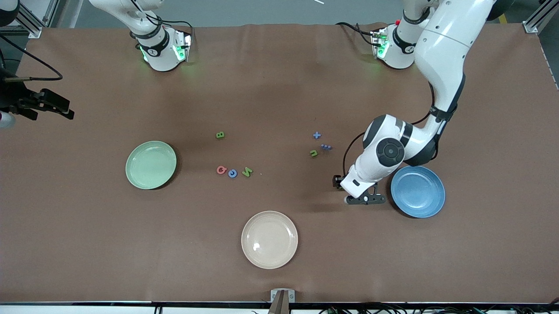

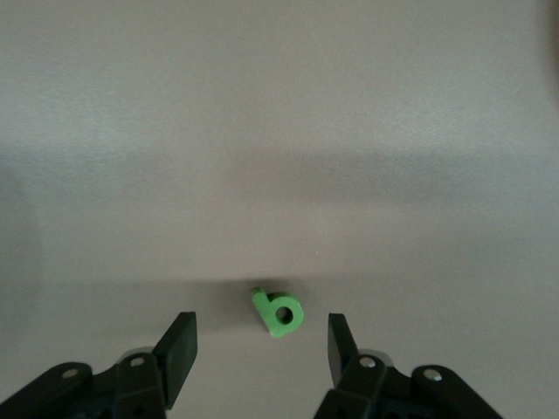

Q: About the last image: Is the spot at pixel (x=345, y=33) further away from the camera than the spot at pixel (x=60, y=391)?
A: Yes.
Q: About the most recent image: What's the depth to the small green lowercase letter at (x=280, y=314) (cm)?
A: 20.9 cm.
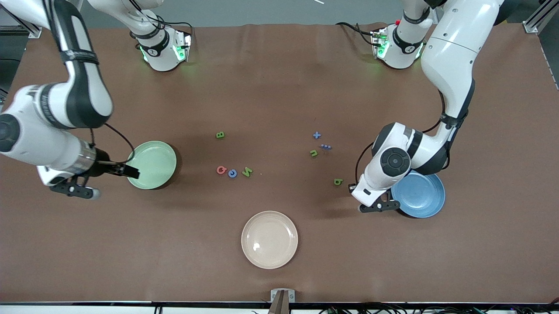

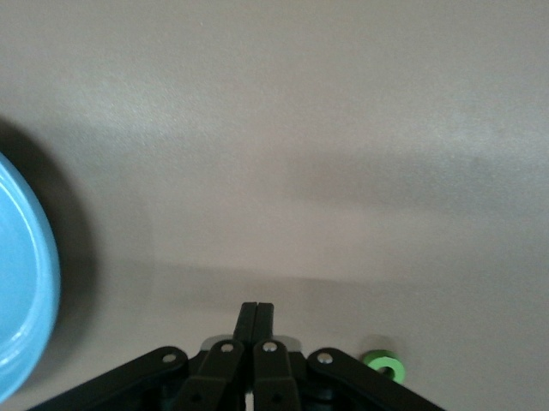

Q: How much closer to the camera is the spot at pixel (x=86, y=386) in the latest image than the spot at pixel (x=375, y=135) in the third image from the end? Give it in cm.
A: 10.4 cm.
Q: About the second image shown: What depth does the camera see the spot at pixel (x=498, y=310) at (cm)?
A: 22.7 cm.
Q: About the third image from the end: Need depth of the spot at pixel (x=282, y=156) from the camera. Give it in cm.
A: 19.6 cm.
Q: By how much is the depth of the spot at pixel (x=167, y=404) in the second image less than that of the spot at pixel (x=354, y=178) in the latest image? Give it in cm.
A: 7.1 cm.
